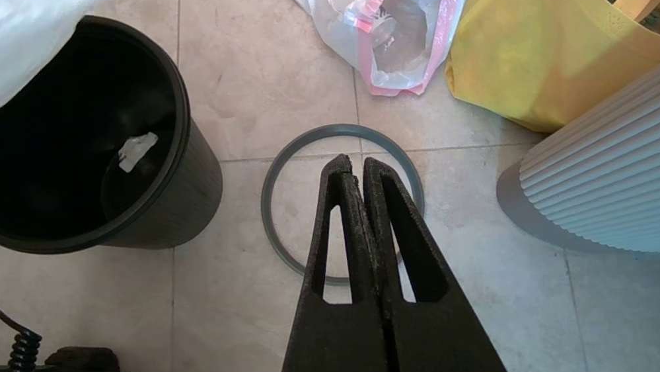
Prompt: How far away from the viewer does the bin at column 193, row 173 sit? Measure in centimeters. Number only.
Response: 49.5

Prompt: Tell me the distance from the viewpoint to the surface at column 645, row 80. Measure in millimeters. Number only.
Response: 392

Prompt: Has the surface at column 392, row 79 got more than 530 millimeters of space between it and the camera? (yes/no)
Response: yes

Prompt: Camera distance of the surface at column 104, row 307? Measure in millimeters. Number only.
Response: 630

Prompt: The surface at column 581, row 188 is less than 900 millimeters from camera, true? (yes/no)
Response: yes

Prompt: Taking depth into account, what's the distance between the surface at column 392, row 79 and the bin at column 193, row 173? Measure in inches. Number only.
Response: 13.6

